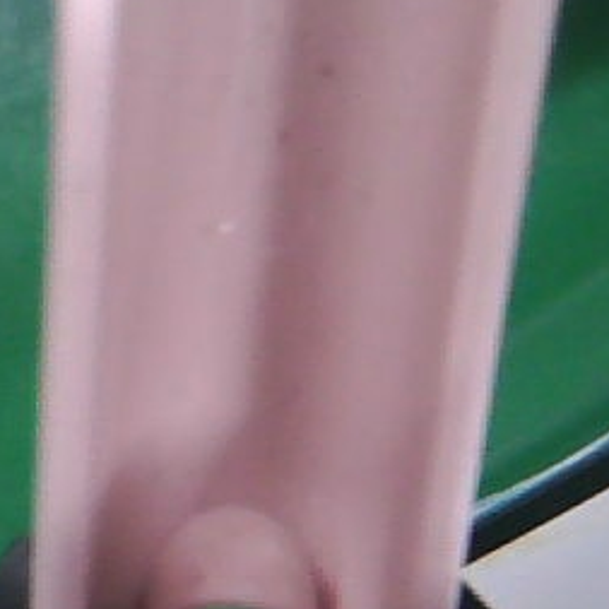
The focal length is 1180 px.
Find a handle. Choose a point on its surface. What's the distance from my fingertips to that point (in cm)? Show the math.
Where the fingertips would meet: pixel (217, 607), depth ≈ 12.0 cm
Handle: pixel (294, 268), depth ≈ 8.8 cm
Ahead = object depth - fingertip depth = 8.8 - 12.0 = -3.2 cm
Right of the fingertips ≈ 0.6 cm
Down from the fingertips ≈ -3.3 cm
Straight-line distance = √(ahead² + right² + down²) = √((-3.2)² + 0.6² + (-3.3)²) = 4.6 cm
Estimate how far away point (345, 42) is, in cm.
8.4
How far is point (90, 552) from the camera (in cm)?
9.4
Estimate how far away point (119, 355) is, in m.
0.088
